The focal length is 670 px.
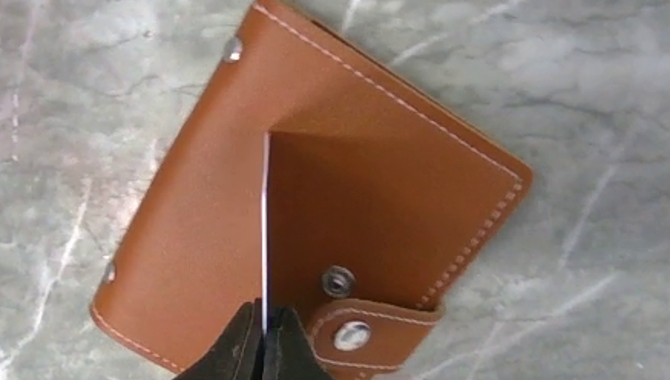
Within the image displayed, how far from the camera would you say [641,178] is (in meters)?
0.173

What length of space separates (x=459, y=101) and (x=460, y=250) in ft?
0.125

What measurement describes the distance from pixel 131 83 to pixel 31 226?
57 mm

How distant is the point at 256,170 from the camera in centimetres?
17.0

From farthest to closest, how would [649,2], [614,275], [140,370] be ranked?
[140,370] → [614,275] → [649,2]

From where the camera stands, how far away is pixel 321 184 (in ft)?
0.558

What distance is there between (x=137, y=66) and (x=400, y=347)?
104 mm

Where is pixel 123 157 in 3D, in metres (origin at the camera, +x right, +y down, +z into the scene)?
(-0.060, -0.009, 0.185)

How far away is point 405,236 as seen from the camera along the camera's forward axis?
17.4cm

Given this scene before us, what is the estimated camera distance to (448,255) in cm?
17.6

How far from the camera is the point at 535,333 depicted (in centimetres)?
19.0

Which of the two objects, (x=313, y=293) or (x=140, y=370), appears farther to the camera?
(x=140, y=370)

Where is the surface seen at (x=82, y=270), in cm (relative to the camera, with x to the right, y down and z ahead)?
(-7.8, 2.5, 19.9)

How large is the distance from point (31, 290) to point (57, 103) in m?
0.063

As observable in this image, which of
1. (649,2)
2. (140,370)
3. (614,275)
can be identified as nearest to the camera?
(649,2)

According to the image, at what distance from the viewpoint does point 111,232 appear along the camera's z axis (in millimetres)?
194

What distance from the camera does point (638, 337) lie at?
187 millimetres

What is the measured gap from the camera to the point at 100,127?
18.3 cm

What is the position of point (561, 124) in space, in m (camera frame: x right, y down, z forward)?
(0.056, -0.016, 0.171)

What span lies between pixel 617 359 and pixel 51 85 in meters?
0.176

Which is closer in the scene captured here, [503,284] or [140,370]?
[503,284]

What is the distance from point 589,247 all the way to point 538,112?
1.57 inches

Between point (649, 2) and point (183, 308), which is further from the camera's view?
point (183, 308)
